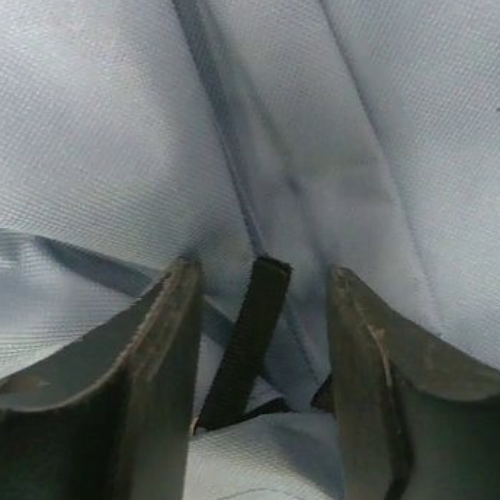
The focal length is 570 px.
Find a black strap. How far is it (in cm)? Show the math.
Position in the image: (250, 327)
Opposite edges: (218, 428), (277, 261)
Apparent span = √((277 − 218)² + (428 − 261)²) = 177 px
Actual span ≈ 4.2 cm
Depth = focal length × actual span / apparent span = 570 × 4.2 / 177 = 13.5 cm
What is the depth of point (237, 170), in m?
0.135
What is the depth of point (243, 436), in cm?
13.4
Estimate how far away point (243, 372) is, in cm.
13.9
